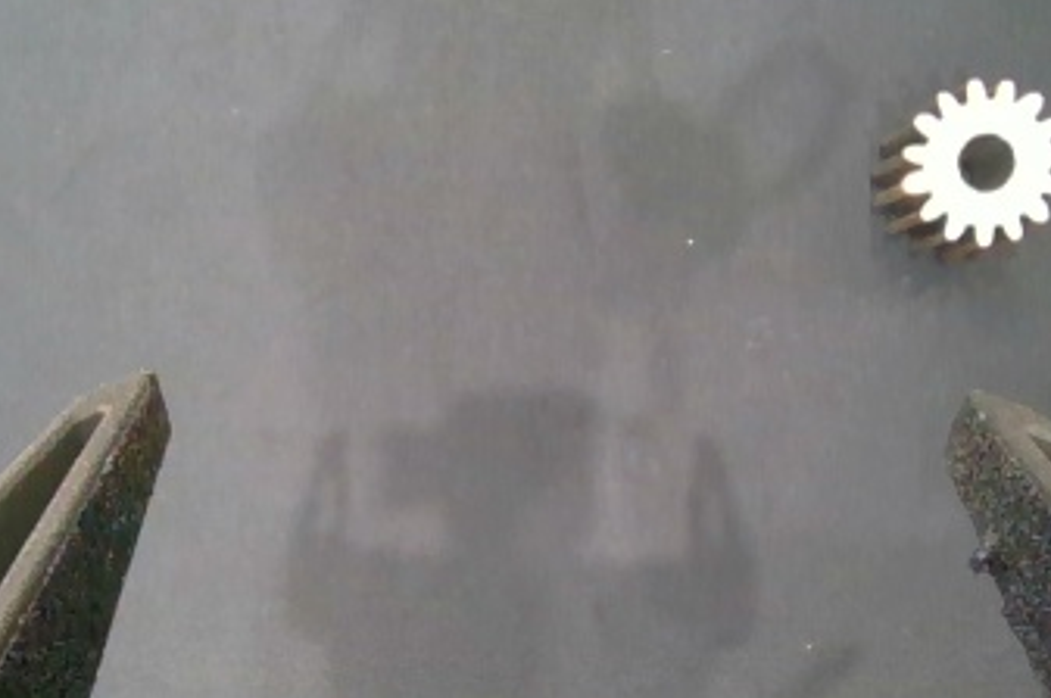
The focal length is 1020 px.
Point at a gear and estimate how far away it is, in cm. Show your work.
Location: (968, 182)
Edges: (920, 113), (1024, 225)
Apparent size = √((1024 − 920)² + (225 − 113)²) = 153 px
True size ≈ 3.9 cm
Distance from the camera = focal length × true size ÷ apparent size = 1020 × 3.9 ÷ 153 = 26.0 cm
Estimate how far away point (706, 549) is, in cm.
29.2
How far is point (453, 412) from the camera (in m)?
0.292
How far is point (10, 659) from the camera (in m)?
0.082
